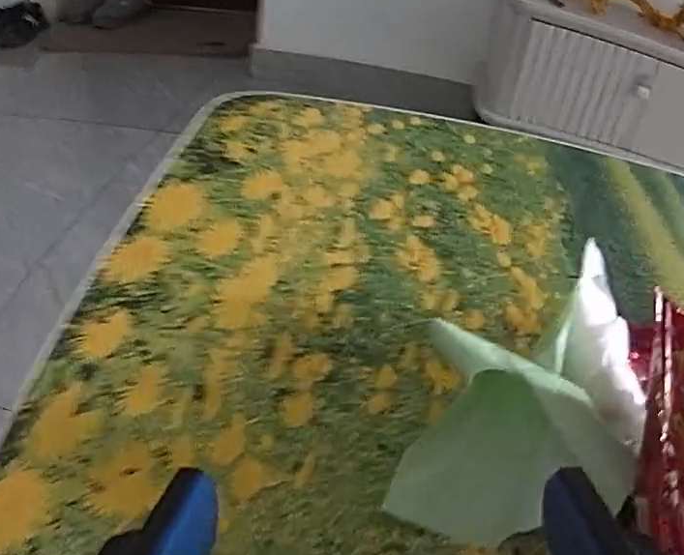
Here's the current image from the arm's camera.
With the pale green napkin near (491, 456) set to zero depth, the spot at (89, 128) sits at 116 cm.
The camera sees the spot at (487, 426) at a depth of 18 cm.
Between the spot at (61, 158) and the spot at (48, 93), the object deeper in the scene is the spot at (48, 93).
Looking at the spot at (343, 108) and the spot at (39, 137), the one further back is the spot at (39, 137).
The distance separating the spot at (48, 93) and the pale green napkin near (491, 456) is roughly 170 cm.
